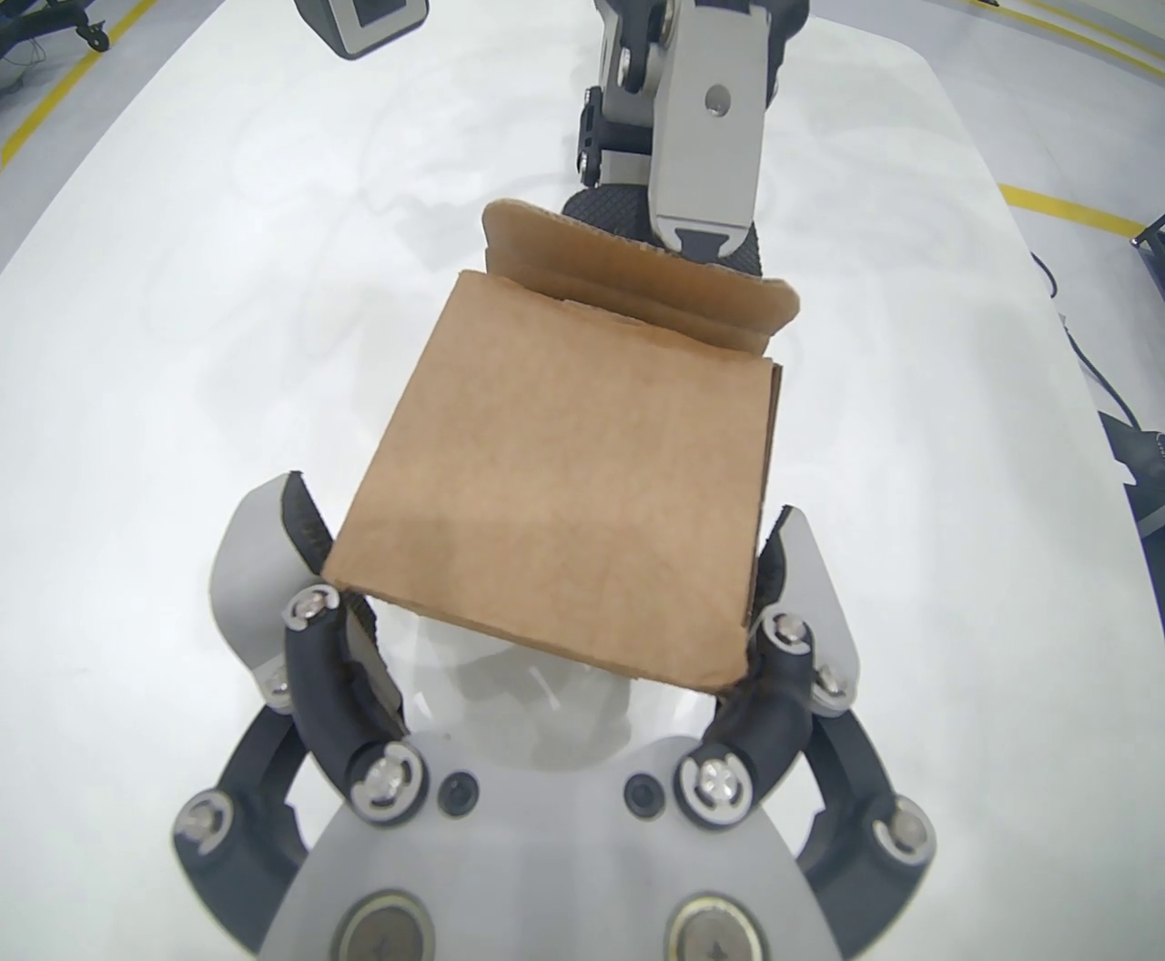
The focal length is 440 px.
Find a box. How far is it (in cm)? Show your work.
Pixel: (564, 473)
Opposite edges: (527, 645), (647, 246)
Size in the image = sqrt((647 - 527)^2 + (645 - 246)^2) = 417 px
Actual size ≈ 8.6 cm
Depth = focal length * actual size / size in the image = 440 * 8.6 / 417 = 9.1 cm
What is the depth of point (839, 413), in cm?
20.3
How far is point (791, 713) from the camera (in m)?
0.068
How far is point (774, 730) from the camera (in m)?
0.065
